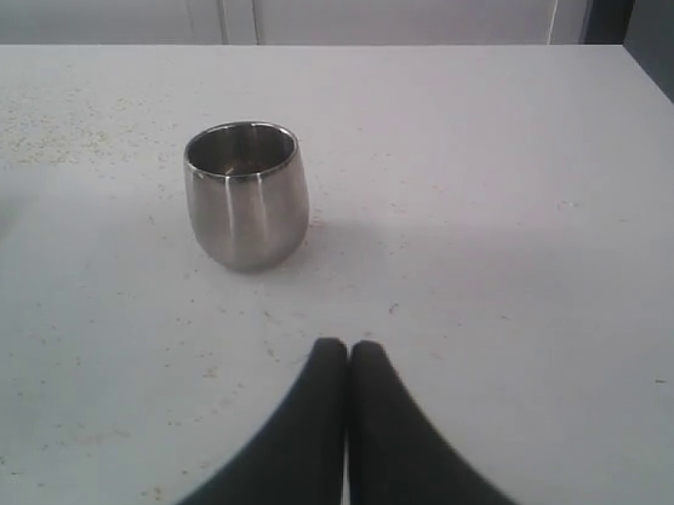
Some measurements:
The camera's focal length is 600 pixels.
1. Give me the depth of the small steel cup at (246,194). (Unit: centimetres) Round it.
Roughly 35 cm.
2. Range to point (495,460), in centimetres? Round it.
It's roughly 28 cm from the lens.
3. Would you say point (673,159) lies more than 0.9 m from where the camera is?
no
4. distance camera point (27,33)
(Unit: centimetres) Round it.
About 86 cm from the camera.
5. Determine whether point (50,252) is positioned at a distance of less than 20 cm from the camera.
no
